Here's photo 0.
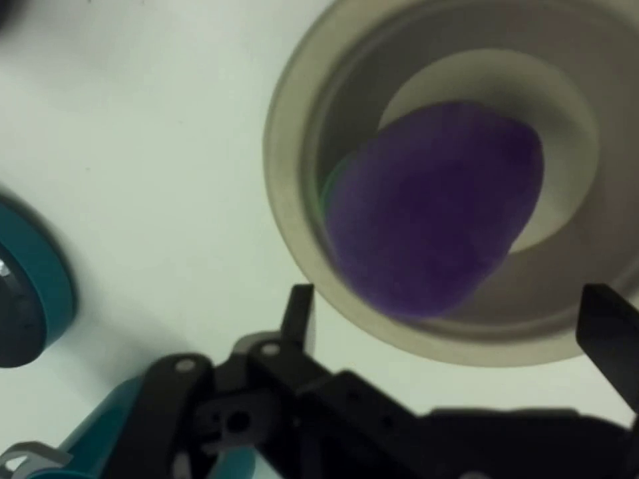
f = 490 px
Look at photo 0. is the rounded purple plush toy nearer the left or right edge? Right
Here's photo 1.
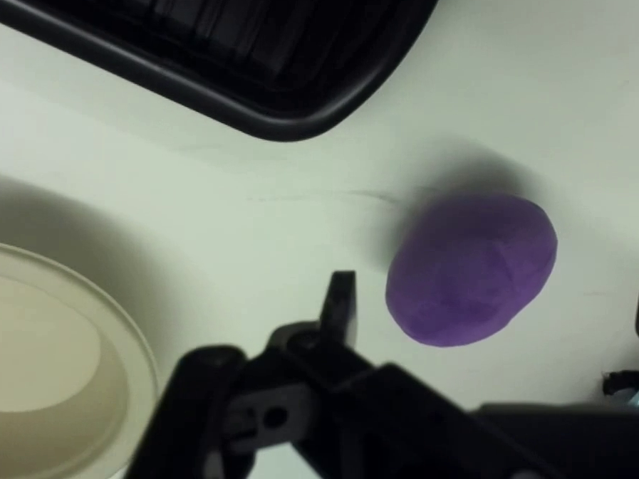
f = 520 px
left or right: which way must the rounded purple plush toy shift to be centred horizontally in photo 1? Left
